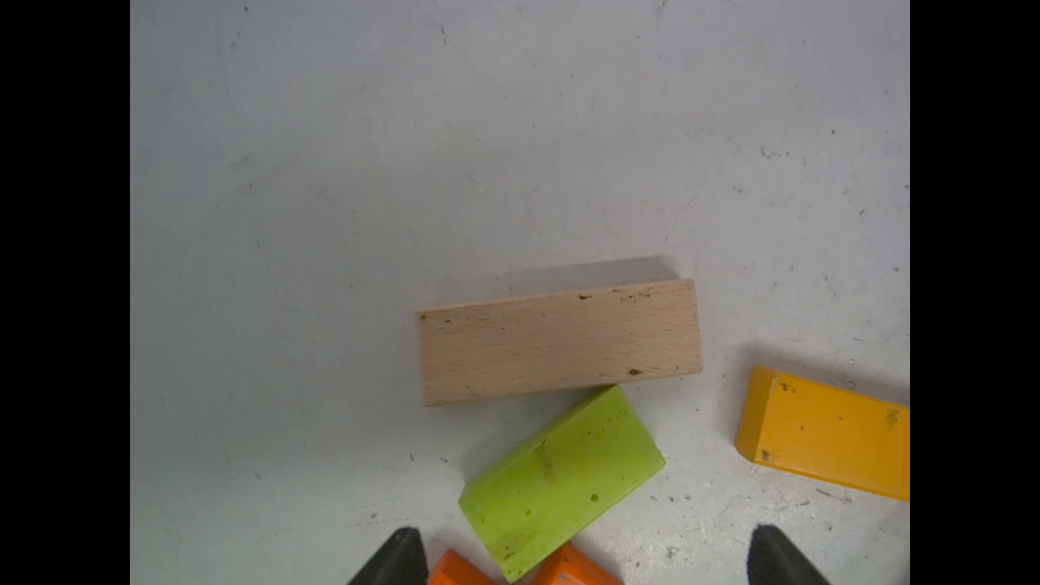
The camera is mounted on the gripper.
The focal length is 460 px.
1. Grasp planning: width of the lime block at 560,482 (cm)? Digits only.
3.2
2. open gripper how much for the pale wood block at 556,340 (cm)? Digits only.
2.8
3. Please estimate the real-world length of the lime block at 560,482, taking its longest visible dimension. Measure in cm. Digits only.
6.0
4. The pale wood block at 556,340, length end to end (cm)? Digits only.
8.8
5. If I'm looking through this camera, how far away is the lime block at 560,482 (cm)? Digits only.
14.5
